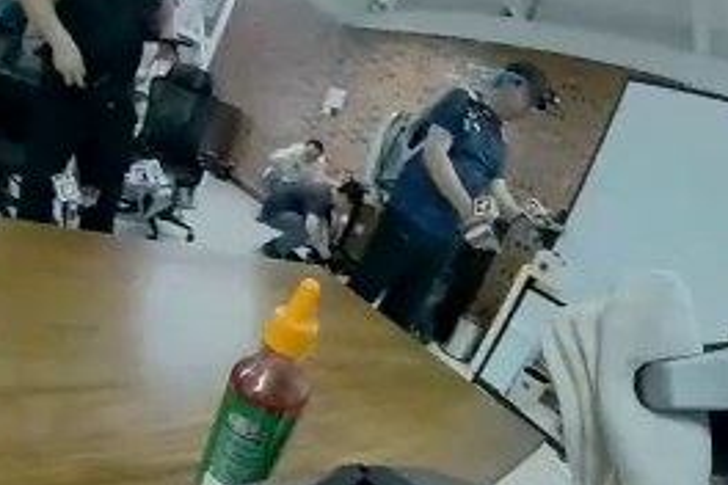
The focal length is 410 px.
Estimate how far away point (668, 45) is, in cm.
242.9
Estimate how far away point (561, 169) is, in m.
2.919
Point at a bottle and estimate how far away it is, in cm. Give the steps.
Position in the image: (268, 387)
Endpoints: (229, 376), (305, 402)
Size in the image = √((305 − 229)² + (402 − 376)²) = 80 px
Actual size ≈ 5.0 cm
Depth = focal length × actual size / size in the image = 410 × 5.0 / 80 = 25.6 cm
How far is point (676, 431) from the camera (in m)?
0.169
